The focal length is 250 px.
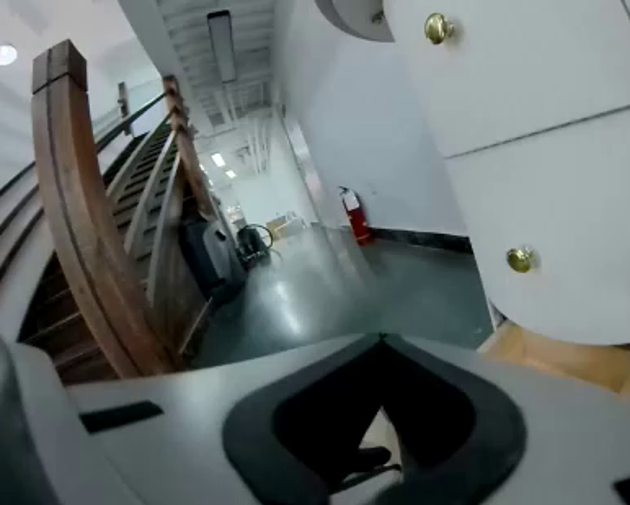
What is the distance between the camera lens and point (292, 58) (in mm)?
2024

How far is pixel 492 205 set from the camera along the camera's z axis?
0.20 meters

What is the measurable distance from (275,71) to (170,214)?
240.1 cm

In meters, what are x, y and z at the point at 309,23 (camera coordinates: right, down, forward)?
(-0.158, -1.650, 1.404)

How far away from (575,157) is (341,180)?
2.13m

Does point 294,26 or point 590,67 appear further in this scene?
point 294,26

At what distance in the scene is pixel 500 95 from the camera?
129 millimetres

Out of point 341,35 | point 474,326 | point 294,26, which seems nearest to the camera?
point 474,326

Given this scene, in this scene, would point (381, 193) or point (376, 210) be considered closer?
point (381, 193)

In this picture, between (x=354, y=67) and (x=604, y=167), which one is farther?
(x=354, y=67)

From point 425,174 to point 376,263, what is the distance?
2.081ft

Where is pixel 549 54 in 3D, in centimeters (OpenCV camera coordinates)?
(15.0, -13.4, 8.3)

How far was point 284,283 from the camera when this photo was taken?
6.220 feet

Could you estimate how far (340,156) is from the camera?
6.360ft

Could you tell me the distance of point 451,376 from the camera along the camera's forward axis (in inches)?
2.63

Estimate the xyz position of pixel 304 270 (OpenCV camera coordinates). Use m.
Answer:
(-0.085, 0.141, 1.992)

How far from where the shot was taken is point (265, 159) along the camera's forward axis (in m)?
4.04

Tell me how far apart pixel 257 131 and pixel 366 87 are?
10.767 feet

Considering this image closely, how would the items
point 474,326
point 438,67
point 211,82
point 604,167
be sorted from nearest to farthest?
point 604,167 → point 438,67 → point 474,326 → point 211,82

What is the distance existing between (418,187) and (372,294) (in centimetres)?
57.4

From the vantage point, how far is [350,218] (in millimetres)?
1967

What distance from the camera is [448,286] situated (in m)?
0.86

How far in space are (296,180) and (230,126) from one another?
4.916 feet
